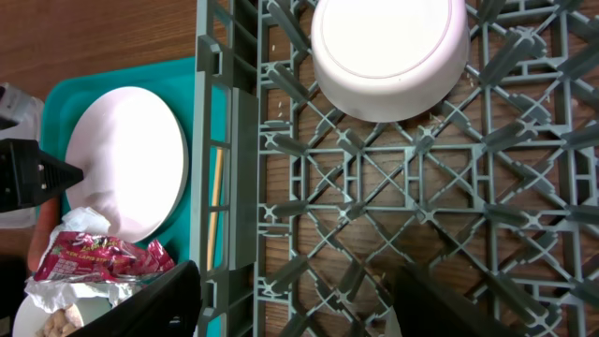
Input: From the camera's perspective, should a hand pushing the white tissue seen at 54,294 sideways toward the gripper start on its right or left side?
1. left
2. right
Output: 1. left
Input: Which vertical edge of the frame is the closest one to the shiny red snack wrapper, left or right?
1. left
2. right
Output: 1. left
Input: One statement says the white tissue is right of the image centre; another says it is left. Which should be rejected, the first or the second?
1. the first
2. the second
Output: 1. the first
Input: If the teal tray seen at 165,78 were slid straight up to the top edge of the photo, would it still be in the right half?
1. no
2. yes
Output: 1. no
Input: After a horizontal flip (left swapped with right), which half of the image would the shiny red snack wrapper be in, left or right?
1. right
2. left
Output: 1. right
